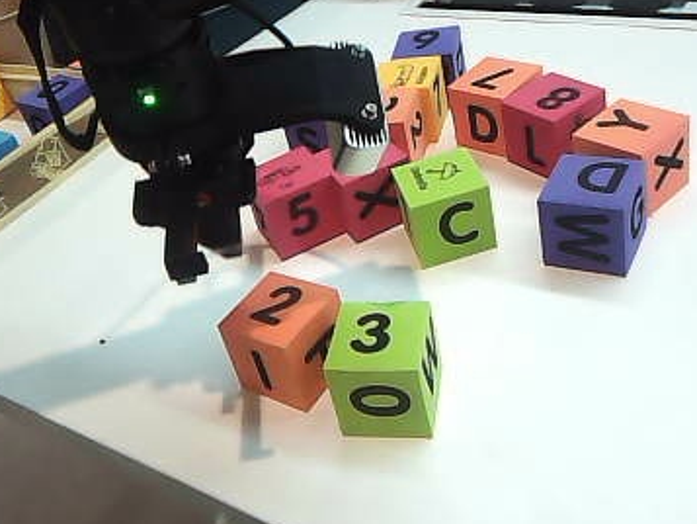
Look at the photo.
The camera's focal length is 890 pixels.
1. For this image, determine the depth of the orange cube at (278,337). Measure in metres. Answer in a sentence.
The range from the camera to the orange cube at (278,337) is 0.477 m.
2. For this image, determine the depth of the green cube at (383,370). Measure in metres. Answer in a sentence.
The range from the camera to the green cube at (383,370) is 0.442 m.
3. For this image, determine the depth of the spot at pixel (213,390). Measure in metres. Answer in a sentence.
The range from the camera to the spot at pixel (213,390) is 0.527 m.
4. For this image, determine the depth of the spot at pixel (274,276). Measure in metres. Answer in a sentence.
The range from the camera to the spot at pixel (274,276) is 0.519 m.
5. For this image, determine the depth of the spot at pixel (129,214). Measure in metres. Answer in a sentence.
The range from the camera to the spot at pixel (129,214) is 0.706 m.
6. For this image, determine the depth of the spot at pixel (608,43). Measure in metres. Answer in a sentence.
The range from the camera to the spot at pixel (608,43) is 0.753 m.
